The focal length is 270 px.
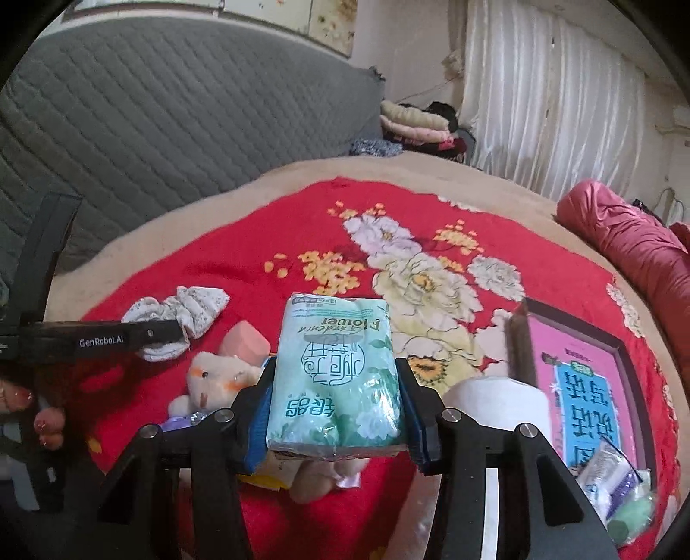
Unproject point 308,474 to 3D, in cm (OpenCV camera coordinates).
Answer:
(-1.8, 10.4, 12.8)

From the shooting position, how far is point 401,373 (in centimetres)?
10.1

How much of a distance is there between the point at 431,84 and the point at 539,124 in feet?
3.78

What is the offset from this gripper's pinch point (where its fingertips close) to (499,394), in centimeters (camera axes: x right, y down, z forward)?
(9.3, 2.3, 0.1)

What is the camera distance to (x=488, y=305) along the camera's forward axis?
0.31 meters

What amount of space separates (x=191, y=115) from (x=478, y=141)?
2544 mm

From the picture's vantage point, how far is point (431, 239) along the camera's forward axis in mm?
457

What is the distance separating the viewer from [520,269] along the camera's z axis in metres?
0.40

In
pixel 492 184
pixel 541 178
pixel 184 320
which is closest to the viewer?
pixel 184 320

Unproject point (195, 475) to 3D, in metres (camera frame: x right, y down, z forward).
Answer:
(-0.037, 0.046, 0.048)

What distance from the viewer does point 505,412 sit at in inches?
4.72

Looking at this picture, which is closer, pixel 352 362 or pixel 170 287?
pixel 352 362

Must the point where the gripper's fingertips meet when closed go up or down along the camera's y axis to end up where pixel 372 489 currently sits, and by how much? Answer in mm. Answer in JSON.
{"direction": "down", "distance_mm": 93}

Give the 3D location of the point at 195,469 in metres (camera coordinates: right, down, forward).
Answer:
(-0.037, 0.045, 0.050)

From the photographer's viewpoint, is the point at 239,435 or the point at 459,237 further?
the point at 459,237

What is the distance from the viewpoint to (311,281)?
31.7 cm

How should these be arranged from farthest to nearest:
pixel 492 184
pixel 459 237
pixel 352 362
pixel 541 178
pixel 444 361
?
pixel 541 178 > pixel 492 184 > pixel 459 237 > pixel 444 361 > pixel 352 362

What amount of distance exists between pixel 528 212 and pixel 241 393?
1.09m

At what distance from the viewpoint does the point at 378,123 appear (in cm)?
152.7

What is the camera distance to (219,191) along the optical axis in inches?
24.98

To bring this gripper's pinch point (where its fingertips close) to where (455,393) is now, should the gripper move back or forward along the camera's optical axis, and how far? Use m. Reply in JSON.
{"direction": "forward", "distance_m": 0.021}

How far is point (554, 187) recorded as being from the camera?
1.86m

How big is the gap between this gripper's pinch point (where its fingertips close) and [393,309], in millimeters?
173

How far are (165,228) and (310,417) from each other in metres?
0.50

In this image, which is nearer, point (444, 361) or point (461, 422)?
point (461, 422)

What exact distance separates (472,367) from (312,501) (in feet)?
0.60

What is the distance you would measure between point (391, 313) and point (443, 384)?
10.0cm
